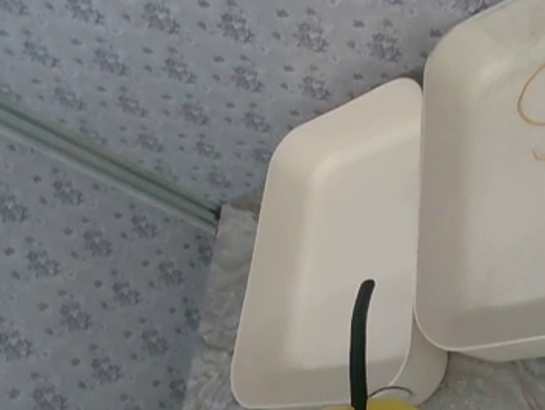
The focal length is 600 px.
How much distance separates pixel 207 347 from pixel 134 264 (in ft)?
0.606

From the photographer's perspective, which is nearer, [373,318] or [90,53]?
[373,318]

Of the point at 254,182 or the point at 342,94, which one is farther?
the point at 254,182

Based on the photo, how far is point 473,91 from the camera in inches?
26.39

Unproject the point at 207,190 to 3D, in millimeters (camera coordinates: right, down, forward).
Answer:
(-107, -25, 1037)

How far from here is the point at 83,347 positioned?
88.1cm

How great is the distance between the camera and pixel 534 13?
59.7 centimetres

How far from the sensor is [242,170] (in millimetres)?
968

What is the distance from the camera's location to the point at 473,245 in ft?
1.927

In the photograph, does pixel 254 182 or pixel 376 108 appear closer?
pixel 376 108

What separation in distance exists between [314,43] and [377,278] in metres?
0.282

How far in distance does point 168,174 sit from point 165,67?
261 mm

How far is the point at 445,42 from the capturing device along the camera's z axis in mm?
644

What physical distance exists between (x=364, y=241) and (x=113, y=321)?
1.364 feet

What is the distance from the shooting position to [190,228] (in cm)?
106.1

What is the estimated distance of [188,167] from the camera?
98.1 cm

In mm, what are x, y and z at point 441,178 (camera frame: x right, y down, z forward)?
(173, -28, 602)

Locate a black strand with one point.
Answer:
[359, 330]
